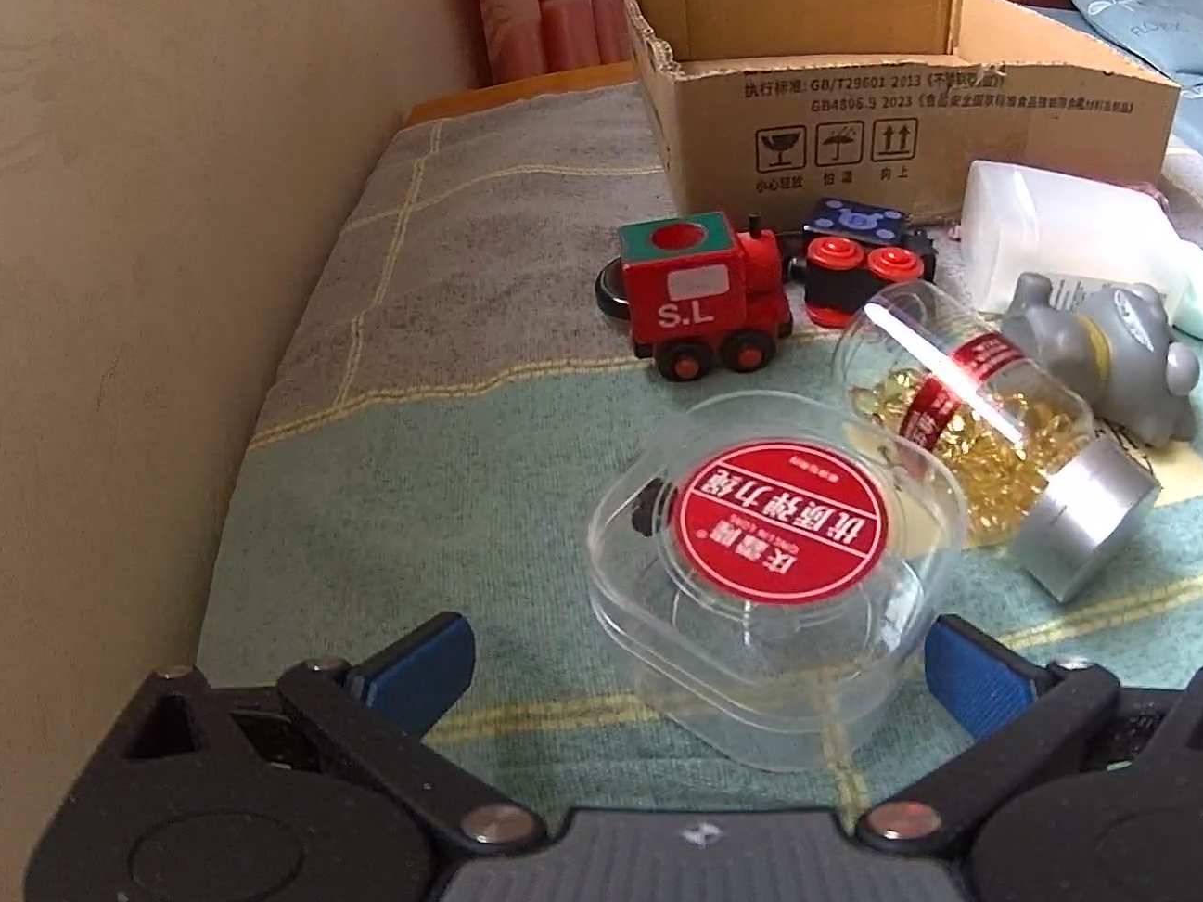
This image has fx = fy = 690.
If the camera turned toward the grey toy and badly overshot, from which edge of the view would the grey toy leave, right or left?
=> left
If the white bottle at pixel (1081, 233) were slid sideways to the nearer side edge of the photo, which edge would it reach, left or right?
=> right
